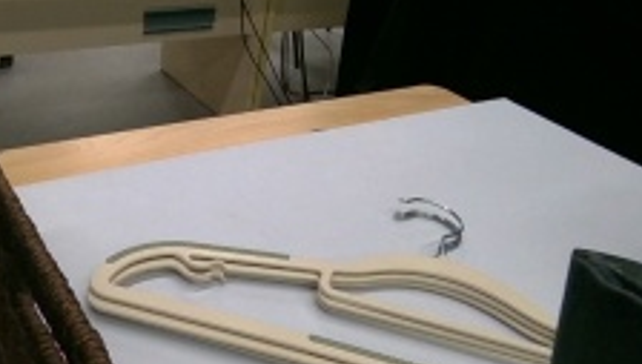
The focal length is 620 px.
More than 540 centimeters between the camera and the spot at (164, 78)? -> No
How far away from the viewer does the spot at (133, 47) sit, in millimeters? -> 2435 millimeters
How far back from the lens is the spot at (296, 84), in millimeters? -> 2141 millimeters
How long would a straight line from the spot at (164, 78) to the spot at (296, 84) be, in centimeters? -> 48.8 centimeters
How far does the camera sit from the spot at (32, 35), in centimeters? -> 141.3 centimeters
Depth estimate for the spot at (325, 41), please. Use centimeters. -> 225.0 centimeters
